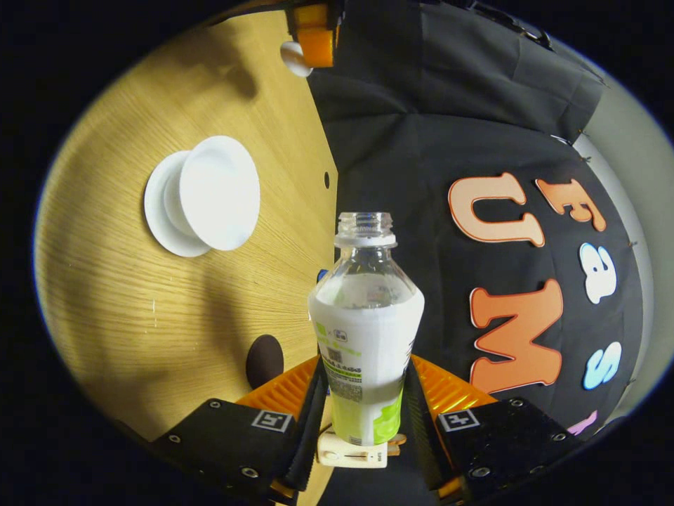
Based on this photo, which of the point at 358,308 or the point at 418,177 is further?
the point at 418,177

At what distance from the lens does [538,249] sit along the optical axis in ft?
1.50

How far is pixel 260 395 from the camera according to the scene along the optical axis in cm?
8.5

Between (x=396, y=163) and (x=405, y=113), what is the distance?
0.28 metres

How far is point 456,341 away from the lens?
45.1cm

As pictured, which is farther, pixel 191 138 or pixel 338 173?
pixel 338 173

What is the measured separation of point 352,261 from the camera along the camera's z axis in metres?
0.10

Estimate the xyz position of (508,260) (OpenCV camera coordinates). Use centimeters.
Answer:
(45.4, 1.9, 47.8)

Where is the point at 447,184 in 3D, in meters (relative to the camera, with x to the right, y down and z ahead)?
(0.327, -0.238, 0.596)

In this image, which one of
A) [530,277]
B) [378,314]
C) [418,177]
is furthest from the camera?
[418,177]

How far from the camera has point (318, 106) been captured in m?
0.69

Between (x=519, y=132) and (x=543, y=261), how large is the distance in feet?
2.30

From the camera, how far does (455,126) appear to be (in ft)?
2.19

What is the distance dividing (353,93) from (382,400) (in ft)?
3.04

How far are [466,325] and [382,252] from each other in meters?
0.50

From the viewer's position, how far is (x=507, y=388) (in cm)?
34.6

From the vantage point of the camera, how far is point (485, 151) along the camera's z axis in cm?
61.0

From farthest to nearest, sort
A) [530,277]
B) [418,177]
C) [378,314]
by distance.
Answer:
[418,177] > [530,277] > [378,314]

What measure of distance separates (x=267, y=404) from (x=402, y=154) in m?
0.75

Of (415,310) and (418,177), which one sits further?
(418,177)

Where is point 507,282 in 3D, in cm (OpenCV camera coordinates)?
(43.8, 8.6, 45.9)

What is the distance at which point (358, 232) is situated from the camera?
9.8 cm

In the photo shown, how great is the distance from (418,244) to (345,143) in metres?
0.45
